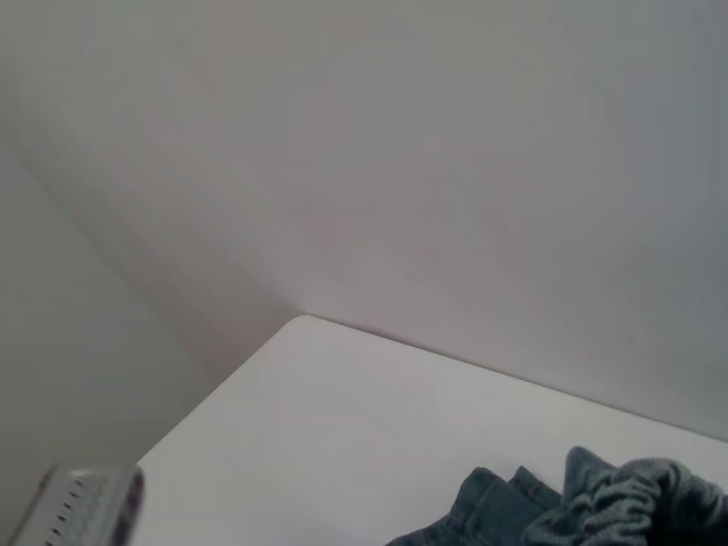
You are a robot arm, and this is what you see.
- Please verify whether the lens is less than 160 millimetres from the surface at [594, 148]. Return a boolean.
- false
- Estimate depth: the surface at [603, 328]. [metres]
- ~0.462 metres
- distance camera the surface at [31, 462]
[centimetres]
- ~130.7 centimetres
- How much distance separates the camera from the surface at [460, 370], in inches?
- ~25.5 inches
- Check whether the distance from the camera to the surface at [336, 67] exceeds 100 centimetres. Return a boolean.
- false
